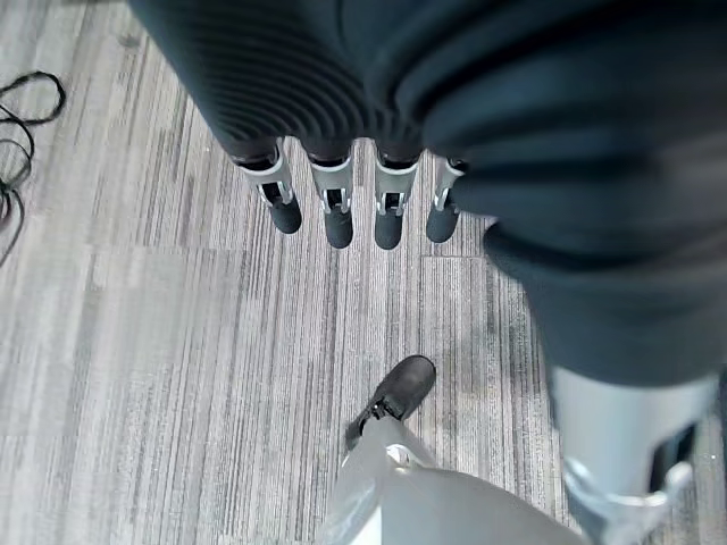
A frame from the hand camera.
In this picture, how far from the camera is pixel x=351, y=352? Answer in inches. 22
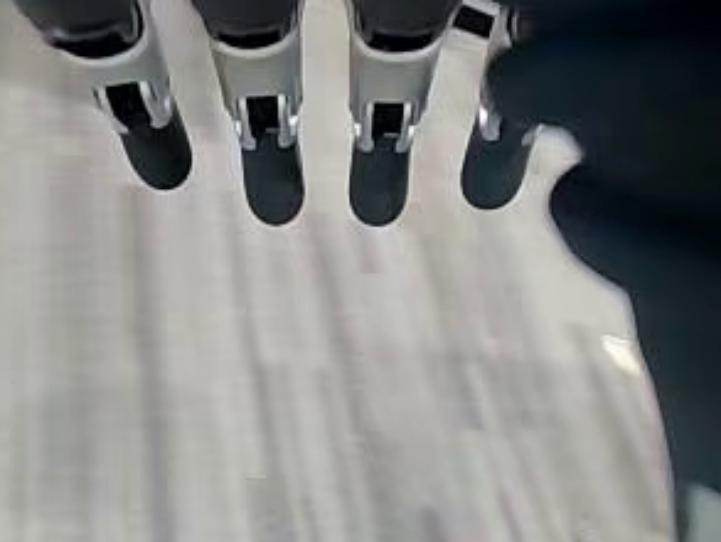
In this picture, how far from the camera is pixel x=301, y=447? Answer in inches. 30
